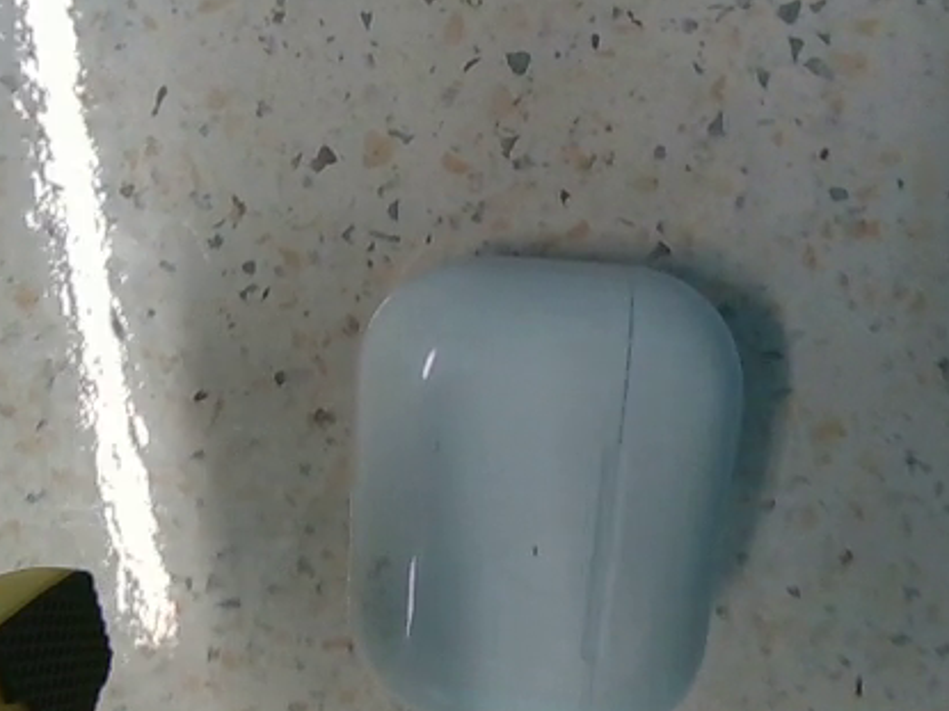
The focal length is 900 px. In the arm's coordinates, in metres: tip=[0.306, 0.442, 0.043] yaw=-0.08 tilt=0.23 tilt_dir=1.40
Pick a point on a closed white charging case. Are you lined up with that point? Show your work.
Closed white charging case: at (543, 497)
Where the gripper would land: (527, 541)
Error right in the image ≈ 0.003 m
Error up in the image ≈ 0.005 m
Image right, in the arm's axes = (cos(yaw), sin(yaw)) = (cos(-0.08), sin(-0.08)) = (0.997, -0.080)
Image up, in the arm's axes = (-sin(yaw), cos(yaw)) = (0.080, 0.997)
Move = error right · image right + error up · image up = 0.003 · (0.997, -0.080) + 0.005 · (0.080, 0.997) = (0.003, 0.005) m
Goal = tip + move = (0.306, 0.442) + (0.003, 0.005) = (0.309, 0.447) m
Length of the move = √(0.003² + 0.005²) = 0.006 m
Lined up (within 0.02 m)? 0.006 < 0.02, so yes
